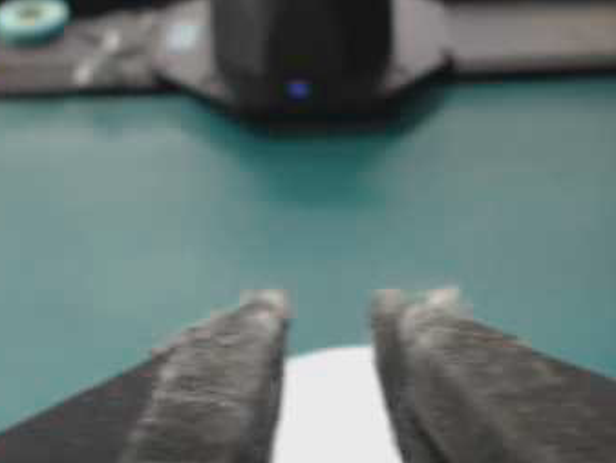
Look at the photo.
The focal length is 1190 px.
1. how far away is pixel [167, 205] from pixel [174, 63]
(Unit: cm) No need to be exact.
Approx. 16 centimeters.
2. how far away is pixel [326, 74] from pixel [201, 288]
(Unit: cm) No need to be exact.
Approx. 22 centimeters.
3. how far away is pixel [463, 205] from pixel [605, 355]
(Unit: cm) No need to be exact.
Approx. 15 centimeters.
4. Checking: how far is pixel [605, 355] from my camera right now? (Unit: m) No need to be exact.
Approx. 0.58 meters.
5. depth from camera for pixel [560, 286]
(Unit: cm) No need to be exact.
Approx. 63 centimeters.
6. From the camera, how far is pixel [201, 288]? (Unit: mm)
Approx. 626 millimeters.
